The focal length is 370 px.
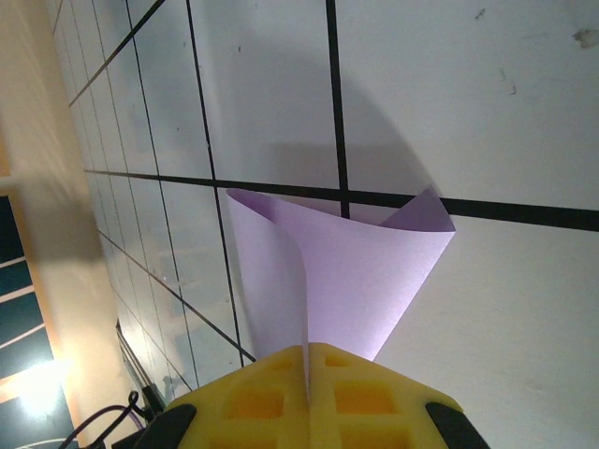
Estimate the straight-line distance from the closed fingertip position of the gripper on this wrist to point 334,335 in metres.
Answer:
0.047

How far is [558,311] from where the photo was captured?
76 millimetres

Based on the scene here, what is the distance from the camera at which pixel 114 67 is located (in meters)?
0.309

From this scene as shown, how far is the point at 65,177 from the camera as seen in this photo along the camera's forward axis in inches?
25.46

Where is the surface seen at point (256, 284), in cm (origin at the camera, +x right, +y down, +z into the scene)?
(-2.1, 2.7, 18.0)

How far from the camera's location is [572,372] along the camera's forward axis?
0.076 meters

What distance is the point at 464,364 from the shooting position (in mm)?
97

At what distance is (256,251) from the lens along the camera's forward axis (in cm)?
17.1

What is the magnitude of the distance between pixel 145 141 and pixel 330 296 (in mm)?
218

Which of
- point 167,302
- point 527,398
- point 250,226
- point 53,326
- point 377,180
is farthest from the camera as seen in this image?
point 53,326

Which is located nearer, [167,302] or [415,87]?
[415,87]

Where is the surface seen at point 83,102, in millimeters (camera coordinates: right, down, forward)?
(-274, -160, 466)

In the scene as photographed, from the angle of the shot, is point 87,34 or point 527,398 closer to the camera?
point 527,398

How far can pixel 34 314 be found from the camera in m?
0.645

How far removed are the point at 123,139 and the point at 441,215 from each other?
330 mm

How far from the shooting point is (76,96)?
501mm

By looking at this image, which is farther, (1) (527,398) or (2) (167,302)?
(2) (167,302)

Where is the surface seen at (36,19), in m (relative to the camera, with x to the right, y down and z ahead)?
(-0.424, -0.339, 0.593)

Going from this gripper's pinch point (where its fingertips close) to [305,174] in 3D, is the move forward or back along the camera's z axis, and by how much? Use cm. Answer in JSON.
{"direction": "forward", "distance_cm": 4.1}

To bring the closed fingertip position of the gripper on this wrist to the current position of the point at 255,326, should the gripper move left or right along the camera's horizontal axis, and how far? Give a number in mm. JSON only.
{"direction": "left", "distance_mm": 25}

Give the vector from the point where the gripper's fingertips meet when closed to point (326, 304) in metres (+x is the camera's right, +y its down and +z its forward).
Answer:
(0.008, -0.006, 0.044)

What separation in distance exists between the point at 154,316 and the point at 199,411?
0.377m

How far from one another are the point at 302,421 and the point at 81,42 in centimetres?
47.0

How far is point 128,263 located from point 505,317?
457mm

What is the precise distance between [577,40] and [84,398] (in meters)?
0.874

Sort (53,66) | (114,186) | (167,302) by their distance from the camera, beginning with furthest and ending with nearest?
(53,66), (114,186), (167,302)

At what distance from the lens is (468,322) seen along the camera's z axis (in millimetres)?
94
